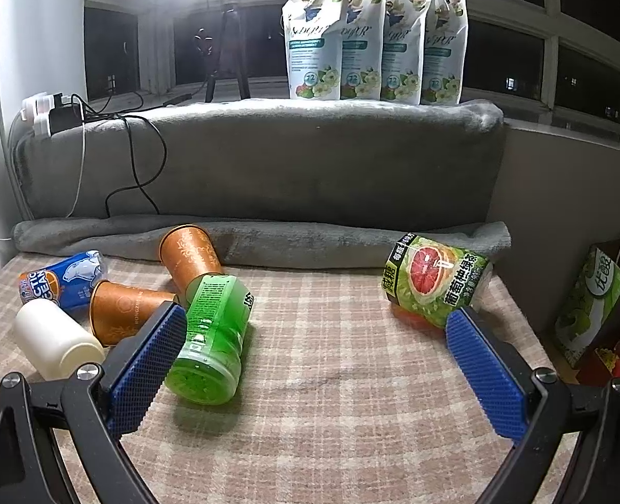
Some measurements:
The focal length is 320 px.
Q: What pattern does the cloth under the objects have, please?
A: The cloth has a checked pattern.
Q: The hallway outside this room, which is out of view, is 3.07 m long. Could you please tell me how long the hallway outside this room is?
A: The hallway is 3.07 m long.
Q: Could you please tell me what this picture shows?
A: A two-fingered gripper with blue pads is held over a cloth-covered surface with cups, bottles and other containers on it, in front of a grey plush backrest and dark windows.
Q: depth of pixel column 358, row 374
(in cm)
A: 27.0 centimeters
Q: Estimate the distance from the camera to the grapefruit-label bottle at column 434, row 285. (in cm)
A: 27.6 centimeters
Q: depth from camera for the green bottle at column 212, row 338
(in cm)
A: 23.4 centimeters
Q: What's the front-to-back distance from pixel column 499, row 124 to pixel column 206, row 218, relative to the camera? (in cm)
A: 9.3 centimeters
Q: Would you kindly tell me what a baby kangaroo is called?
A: A joey.
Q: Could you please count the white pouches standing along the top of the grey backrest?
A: Four pouches.
